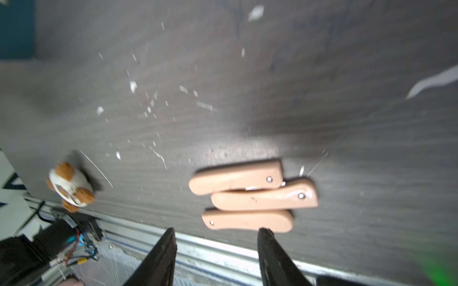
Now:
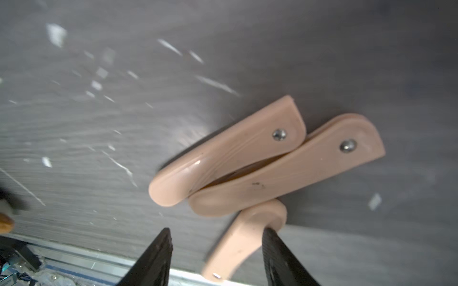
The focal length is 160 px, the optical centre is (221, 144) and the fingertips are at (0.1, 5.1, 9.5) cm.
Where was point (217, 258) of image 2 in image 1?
[217, 217]
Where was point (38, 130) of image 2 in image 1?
[116, 135]
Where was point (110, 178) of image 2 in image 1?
[152, 164]
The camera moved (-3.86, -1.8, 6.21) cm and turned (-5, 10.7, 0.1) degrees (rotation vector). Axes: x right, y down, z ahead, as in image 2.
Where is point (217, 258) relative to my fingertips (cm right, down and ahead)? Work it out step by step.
In image 1: (217, 217)
Lens distortion: small
With the camera's turn undone = (217, 217) rotated by (5, -10.7, -0.1) degrees = (187, 202)
Parallax in y = 202 - 258 = -56 px
Pixels from centre = 202 - 144 = 58 px
Depth = (focal length · move down - pixels from centre · move ahead) / parallax = (160 · (-1.8) - 58 · 6.21) / (-56) = (-288 - 360.18) / (-56) = -648.18 / (-56) = 11.6 cm
Right of the camera ≈ -0.3 cm
Down from the camera ≈ 7.8 cm
Offset = (right, down, depth) - fingertips = (-0.3, 7.8, 11.6) - (0.1, 5.1, 9.5) = (-0.4, 2.7, 2.1) cm
Between the fingers? no
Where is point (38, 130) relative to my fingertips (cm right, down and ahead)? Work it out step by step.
In image 1: (116, 135)
Lens distortion: small
With the camera's turn undone = (116, 135) rotated by (5, -10.7, -0.1) degrees = (65, 118)
Parallax in x = 65 - 38 = 27 px
Pixels from centre = 65 - 221 = -156 px
Depth = (focal length · move right - pixels from centre · move ahead) / parallax = (160 · (-3.86) - (-156) · 6.21) / 27 = (-617.6 - (-968.76)) / 27 = 351.16 / 27 = 13.0 cm
Right of the camera ≈ -15.0 cm
Down from the camera ≈ -1.0 cm
Offset = (right, down, depth) - fingertips = (-15.0, -1.0, 13.0) - (0.1, 5.1, 9.5) = (-15.1, -6.1, 3.5) cm
Between the fingers? no
